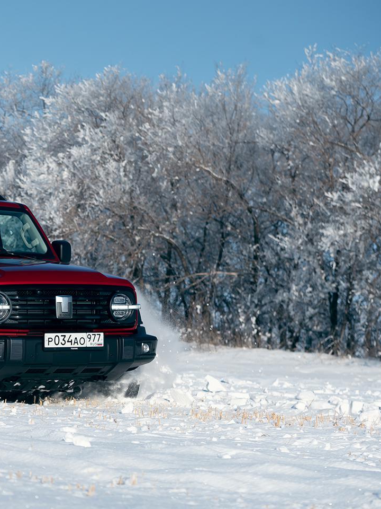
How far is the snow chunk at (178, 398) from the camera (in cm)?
1844.1
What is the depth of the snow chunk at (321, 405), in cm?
1901.6
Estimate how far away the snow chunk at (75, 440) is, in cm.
1199.7
